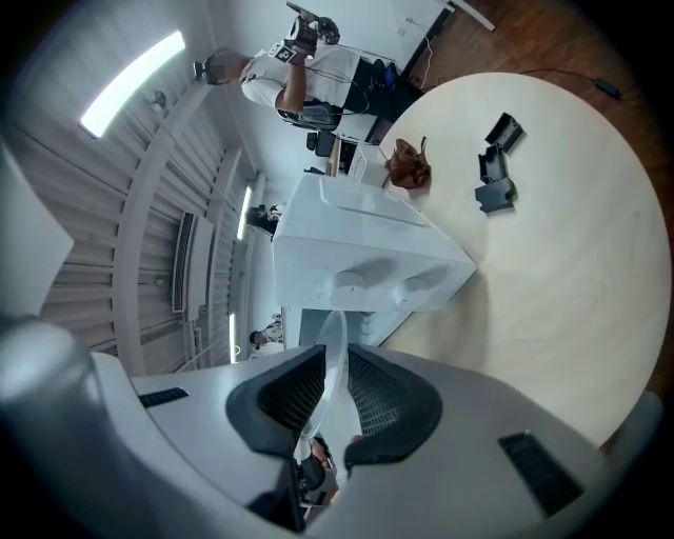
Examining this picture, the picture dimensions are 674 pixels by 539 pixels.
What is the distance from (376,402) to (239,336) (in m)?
4.597

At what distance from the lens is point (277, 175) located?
3719 millimetres

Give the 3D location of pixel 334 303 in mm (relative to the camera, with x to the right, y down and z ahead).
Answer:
(0, 35, 146)

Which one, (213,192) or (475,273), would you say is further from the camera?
(213,192)

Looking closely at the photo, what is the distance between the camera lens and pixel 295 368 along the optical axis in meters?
0.073

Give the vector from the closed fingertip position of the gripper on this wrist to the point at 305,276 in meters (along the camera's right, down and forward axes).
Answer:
(-0.019, -0.044, 0.037)

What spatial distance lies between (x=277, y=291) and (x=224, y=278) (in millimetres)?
4058

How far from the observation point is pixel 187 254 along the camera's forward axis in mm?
1797

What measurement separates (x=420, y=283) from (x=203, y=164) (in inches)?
140.22

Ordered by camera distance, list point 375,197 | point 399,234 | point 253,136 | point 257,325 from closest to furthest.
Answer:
point 399,234 < point 375,197 < point 253,136 < point 257,325

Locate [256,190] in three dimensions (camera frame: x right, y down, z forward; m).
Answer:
(-2.015, -1.989, 3.640)

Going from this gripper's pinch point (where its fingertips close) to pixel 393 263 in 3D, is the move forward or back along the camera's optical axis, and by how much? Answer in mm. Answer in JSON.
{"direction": "forward", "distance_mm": 38}

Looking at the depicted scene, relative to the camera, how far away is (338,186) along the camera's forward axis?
27.1cm

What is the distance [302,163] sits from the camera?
10.821ft

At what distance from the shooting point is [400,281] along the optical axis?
162 mm

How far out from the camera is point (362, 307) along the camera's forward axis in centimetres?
18.9

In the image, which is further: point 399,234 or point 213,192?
point 213,192

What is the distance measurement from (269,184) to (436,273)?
4.723 meters

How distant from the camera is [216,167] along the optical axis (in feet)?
8.056

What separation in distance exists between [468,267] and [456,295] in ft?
0.219

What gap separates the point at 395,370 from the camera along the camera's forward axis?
68 millimetres

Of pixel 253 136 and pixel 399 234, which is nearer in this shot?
pixel 399 234

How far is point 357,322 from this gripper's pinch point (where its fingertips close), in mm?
417

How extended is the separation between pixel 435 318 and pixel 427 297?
0.305 feet

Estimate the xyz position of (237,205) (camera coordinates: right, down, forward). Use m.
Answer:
(-2.426, -1.530, 3.483)

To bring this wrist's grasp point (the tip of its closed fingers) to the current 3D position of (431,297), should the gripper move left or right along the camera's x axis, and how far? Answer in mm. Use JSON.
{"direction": "right", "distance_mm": 138}

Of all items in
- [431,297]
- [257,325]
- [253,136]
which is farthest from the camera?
[257,325]
